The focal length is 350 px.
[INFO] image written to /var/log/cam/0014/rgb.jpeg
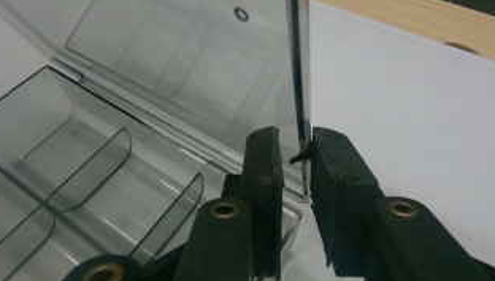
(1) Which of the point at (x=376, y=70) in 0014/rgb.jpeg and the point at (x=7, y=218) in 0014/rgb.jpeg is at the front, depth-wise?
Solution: The point at (x=7, y=218) in 0014/rgb.jpeg.
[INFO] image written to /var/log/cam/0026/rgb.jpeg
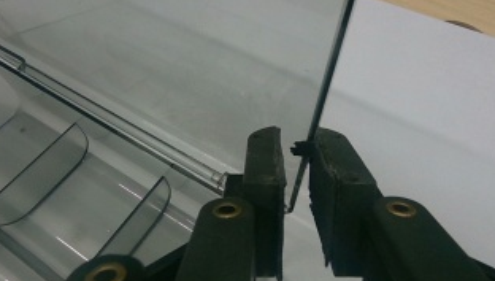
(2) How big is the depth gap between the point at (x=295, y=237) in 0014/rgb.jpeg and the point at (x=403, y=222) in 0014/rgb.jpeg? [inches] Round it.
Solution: 5 in.
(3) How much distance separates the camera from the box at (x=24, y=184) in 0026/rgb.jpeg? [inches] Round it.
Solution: 7 in.
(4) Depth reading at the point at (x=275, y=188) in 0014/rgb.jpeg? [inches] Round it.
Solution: 3 in.
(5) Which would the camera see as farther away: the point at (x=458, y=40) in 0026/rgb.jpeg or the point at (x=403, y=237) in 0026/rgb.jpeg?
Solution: The point at (x=458, y=40) in 0026/rgb.jpeg.
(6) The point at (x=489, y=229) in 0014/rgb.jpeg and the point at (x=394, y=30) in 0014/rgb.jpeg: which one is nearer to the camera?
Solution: The point at (x=489, y=229) in 0014/rgb.jpeg.
